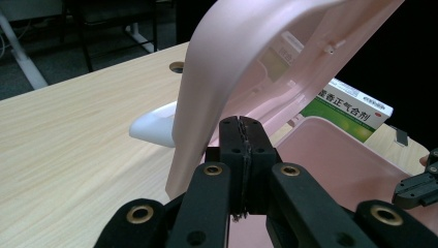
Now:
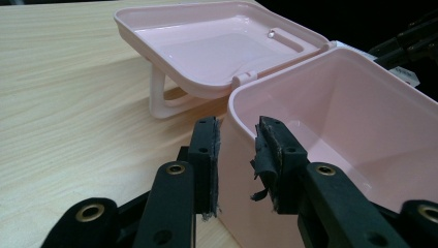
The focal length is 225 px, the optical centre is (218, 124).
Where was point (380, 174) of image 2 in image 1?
hidden
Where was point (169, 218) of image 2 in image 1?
on the gripper
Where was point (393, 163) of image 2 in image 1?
hidden
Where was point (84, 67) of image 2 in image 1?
[77, 153]
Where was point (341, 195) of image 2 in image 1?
on the gripper
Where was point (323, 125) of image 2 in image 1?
hidden
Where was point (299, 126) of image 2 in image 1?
hidden
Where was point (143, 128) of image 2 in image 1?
hidden
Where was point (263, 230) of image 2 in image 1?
out of view
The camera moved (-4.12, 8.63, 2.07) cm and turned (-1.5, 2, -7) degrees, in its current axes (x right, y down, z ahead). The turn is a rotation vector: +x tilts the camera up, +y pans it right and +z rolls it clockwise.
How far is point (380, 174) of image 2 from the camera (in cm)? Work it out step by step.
In image 1: hidden, so can't triangulate
Depth ≈ 28.5 cm
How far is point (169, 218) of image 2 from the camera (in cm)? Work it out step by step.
In image 1: it moves with the camera, so can't triangulate
Depth ≈ 5.3 cm
